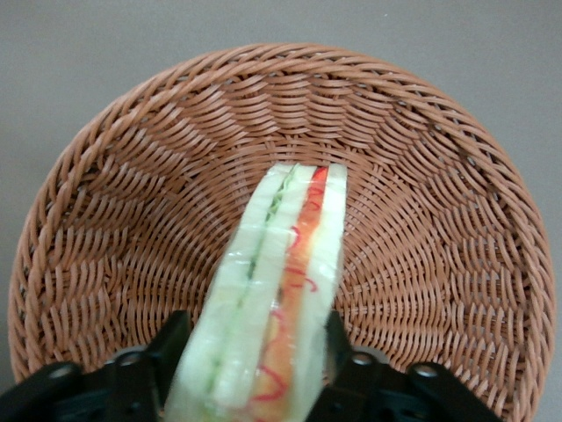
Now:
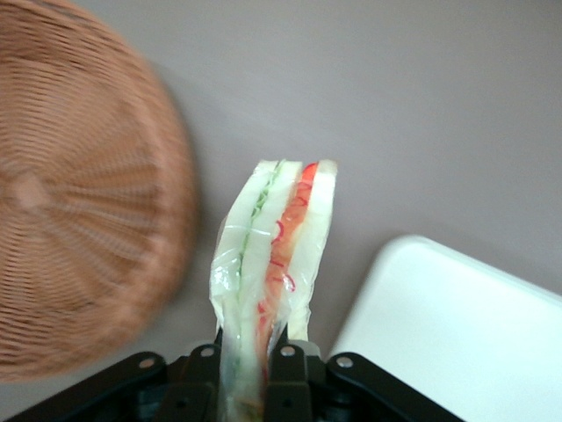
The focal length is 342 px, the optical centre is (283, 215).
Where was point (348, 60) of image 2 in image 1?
out of view
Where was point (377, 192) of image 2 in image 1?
out of view
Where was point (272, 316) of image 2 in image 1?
moved
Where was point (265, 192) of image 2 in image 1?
moved
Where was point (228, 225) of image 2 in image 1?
moved
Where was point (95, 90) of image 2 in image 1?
[417, 215]
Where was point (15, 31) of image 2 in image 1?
[382, 130]
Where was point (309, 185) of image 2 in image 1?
moved
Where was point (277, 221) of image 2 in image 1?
moved
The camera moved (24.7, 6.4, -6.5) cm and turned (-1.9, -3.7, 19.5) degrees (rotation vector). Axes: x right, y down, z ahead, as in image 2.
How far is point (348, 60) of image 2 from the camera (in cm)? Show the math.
Match in image 1: out of view, so can't triangulate
Depth ~ 28.7 cm
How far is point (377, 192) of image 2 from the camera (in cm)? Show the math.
Match in image 1: out of view, so can't triangulate
Depth ~ 30.1 cm
